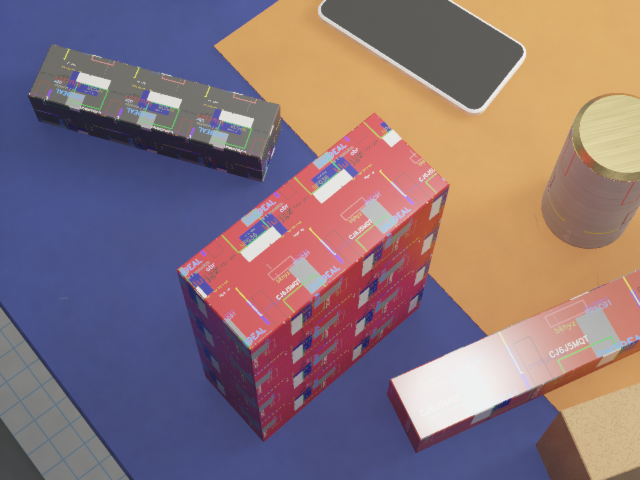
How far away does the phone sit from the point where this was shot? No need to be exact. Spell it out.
Ninety-five centimetres.
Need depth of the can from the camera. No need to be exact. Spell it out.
Seventy-eight centimetres.
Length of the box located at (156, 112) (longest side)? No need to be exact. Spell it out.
Nineteen centimetres.
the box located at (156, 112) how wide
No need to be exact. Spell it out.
Six centimetres.
